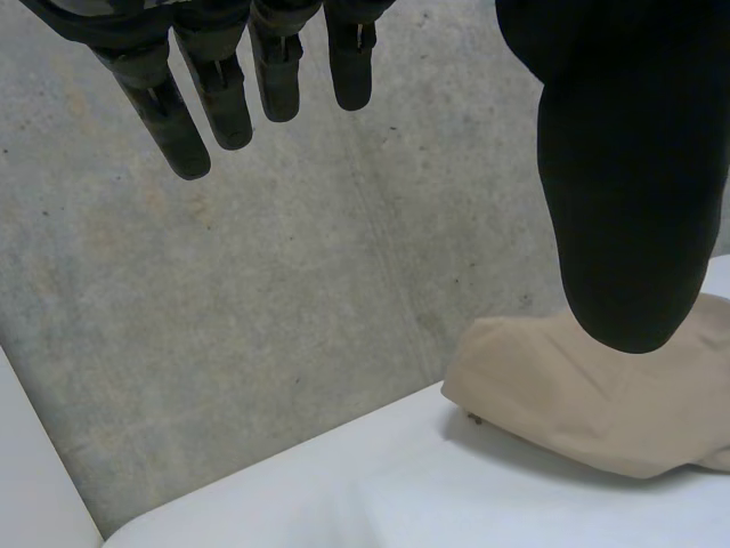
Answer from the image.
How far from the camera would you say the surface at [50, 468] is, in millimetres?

616 millimetres

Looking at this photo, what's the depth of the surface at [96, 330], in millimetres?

649 millimetres

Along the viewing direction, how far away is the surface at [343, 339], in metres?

0.731 metres

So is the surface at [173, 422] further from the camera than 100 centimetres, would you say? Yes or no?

No

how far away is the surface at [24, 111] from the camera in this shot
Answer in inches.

23.6 inches

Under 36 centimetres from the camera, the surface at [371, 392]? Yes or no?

No

